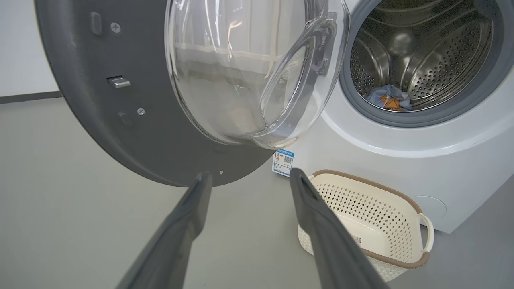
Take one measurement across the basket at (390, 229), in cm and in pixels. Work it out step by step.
Physical size: about 24.7 cm
Opposite edges: (350, 175), (419, 267)
Size in pixels = sqrt((419 - 350)^2 + (267 - 175)^2) = 115 px
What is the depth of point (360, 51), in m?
0.683
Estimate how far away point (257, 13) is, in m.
0.216
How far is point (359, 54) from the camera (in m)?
0.690
